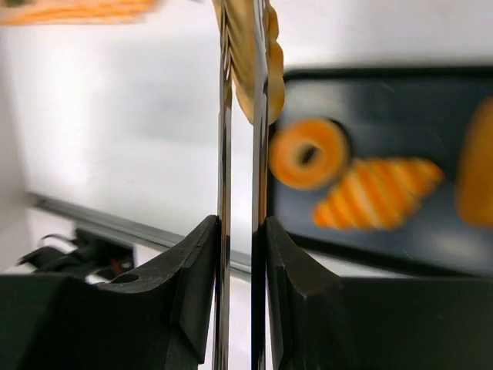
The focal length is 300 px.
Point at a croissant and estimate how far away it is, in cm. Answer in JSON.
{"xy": [380, 192], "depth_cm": 33.1}
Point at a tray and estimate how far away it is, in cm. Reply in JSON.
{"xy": [396, 112], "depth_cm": 34.1}
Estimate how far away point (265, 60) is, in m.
0.156
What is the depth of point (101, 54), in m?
0.533
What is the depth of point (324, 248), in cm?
41.8
